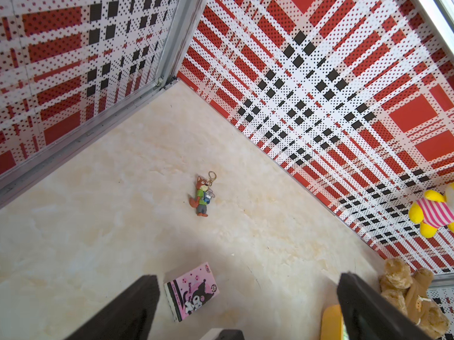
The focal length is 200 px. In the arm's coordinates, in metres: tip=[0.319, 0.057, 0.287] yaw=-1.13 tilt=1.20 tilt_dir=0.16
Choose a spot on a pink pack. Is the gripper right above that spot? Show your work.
Pink pack: pixel (193, 289)
Going straight down, the gripper lands at: (132, 314)
Offset right in the picture ≈ 0.073 m
Offset up in the picture ≈ 0.032 m
Picture right, in the arm's axes = (cos(yaw), sin(yaw)) = (cos(-1.13), sin(-1.13)) = (0.427, -0.904)
Picture up, in the arm's axes = (-sin(yaw), cos(yaw)) = (0.904, 0.427)
Move = offset right × picture right + offset up × picture up = 0.073 × (0.427, -0.904) + 0.032 × (0.904, 0.427) = (0.060, -0.052) m
New position = tip + move = (0.319, 0.057) + (0.060, -0.052) = (0.379, 0.005) m
Distance to move = √(0.060² + (-0.052)²) = 0.079 m
Lined up (within 0.02 m)? 0.079 ≥ 0.02, so no
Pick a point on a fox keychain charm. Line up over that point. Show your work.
Fox keychain charm: pixel (204, 194)
Going straight down, the gripper lands at: (132, 314)
Offset right in the picture ≈ 0.072 m
Offset up in the picture ≈ 0.197 m
Picture right, in the arm's axes = (cos(yaw), sin(yaw)) = (cos(-1.13), sin(-1.13)) = (0.427, -0.904)
Picture up, in the arm's axes = (-sin(yaw), cos(yaw)) = (0.904, 0.427)
Move = offset right × picture right + offset up × picture up = 0.072 × (0.427, -0.904) + 0.197 × (0.904, 0.427) = (0.209, 0.019) m
New position = tip + move = (0.319, 0.057) + (0.209, 0.019) = (0.528, 0.076) m
Distance to move = √(0.209² + 0.019²) = 0.210 m
Lined up to begin with (within 0.02 m)? 0.210 ≥ 0.02, so no
